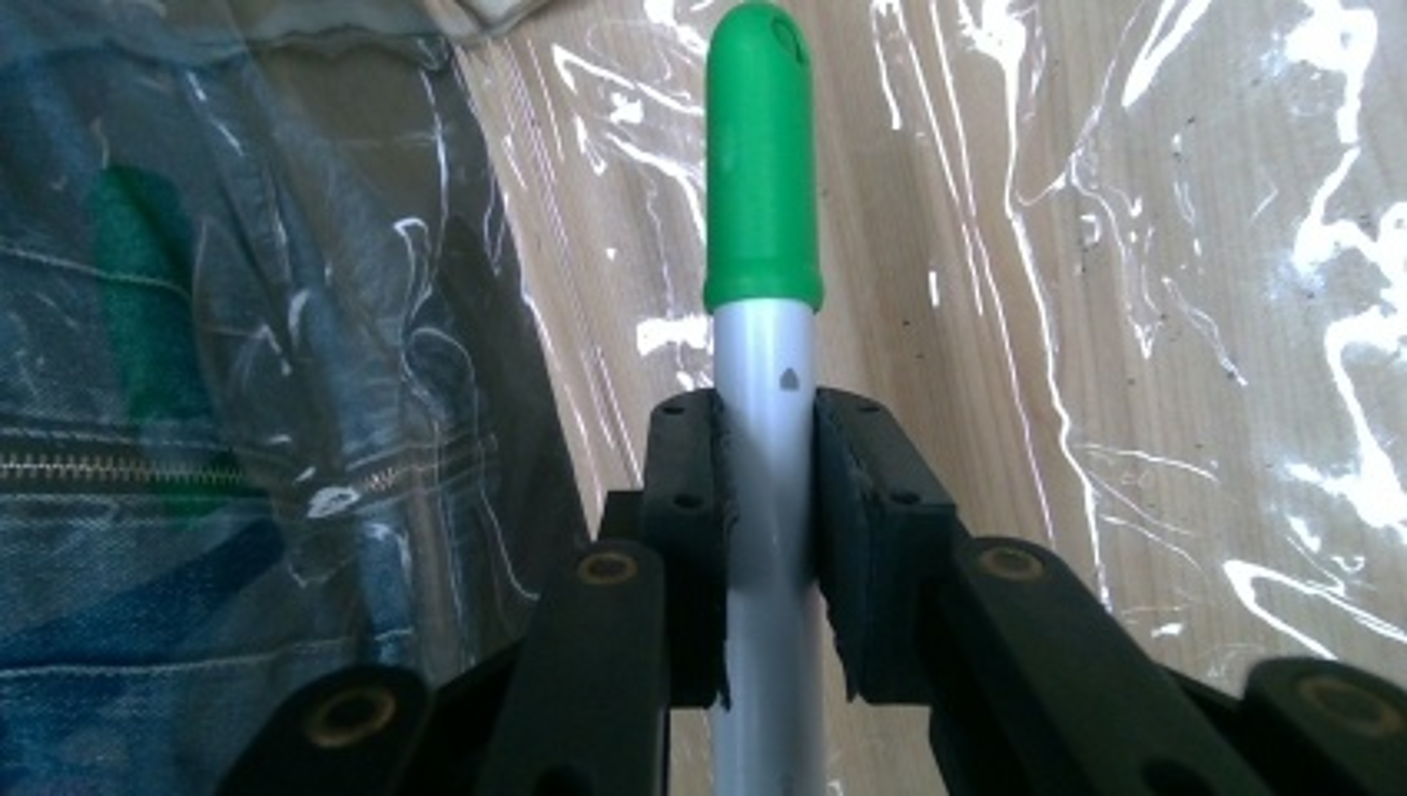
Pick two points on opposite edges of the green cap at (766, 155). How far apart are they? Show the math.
Real size ≈ 1.7 cm
Edges: (708, 155), (814, 155)
Size in the image = 814 − 708 = 106 px
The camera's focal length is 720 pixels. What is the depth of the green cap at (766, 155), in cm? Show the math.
Distance = focal length × real size ÷ size in the image = 720 × 1.7 ÷ 106 = 11.5 cm
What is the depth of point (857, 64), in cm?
16.7
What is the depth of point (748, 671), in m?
0.093
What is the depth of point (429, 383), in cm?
21.4
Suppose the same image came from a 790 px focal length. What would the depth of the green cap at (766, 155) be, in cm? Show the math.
Distance = focal length × real size ÷ size in the image = 790 × 1.7 ÷ 106 = 12.7 cm
